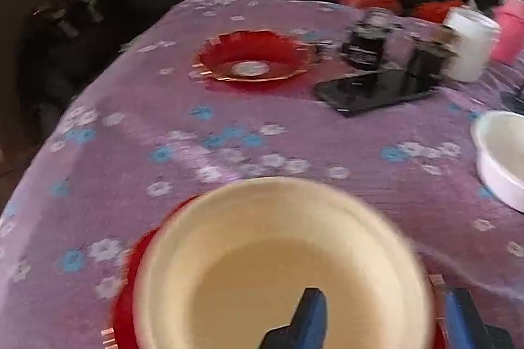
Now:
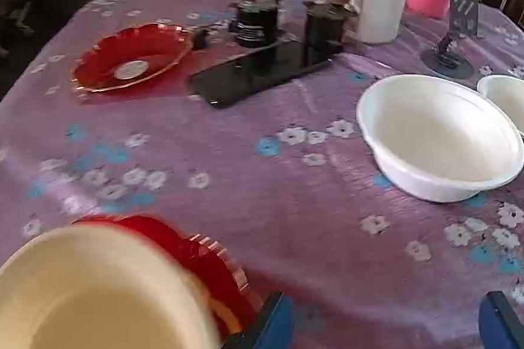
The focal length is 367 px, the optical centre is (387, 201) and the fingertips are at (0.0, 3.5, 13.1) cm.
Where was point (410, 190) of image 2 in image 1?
[508, 202]
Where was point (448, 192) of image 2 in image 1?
out of view
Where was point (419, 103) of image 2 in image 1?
[515, 135]
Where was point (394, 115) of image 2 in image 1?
[500, 141]
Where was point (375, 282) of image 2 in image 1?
[487, 268]
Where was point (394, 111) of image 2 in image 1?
[499, 139]
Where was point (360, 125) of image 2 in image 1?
[477, 145]
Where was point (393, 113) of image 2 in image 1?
[499, 140]
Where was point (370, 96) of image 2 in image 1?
[481, 124]
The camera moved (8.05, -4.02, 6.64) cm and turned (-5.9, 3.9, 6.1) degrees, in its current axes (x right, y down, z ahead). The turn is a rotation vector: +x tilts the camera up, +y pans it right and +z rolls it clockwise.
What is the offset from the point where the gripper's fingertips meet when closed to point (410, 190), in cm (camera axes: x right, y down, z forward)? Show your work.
Match in image 1: (508, 202)
Lens distortion: too large to triangulate
Depth by eye ≈ 30.4 cm
Right of the camera = (x - centre x) × depth / focal length = (410 - 387) × 30.4 / 367 = 1.9 cm
Down from the camera = (y - centre y) × depth / focal length = (190 - 201) × 30.4 / 367 = -0.9 cm
Offset = (right, down, depth) - fingertips = (1.9, -0.9, 30.4) - (0.0, 3.5, 13.1) = (1.9, -4.4, 17.3) cm
Between the fingers? no
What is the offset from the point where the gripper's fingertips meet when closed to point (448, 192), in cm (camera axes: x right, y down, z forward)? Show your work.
Match in image 1: out of view, so can't triangulate
Depth by eye ≈ 28.5 cm
Right of the camera = (x - centre x) × depth / focal length = (448 - 387) × 28.5 / 367 = 4.7 cm
Down from the camera = (y - centre y) × depth / focal length = (192 - 201) × 28.5 / 367 = -0.7 cm
Offset = (right, down, depth) - fingertips = (4.7, -0.7, 28.5) - (0.0, 3.5, 13.1) = (4.7, -4.2, 15.4) cm
Between the fingers? no
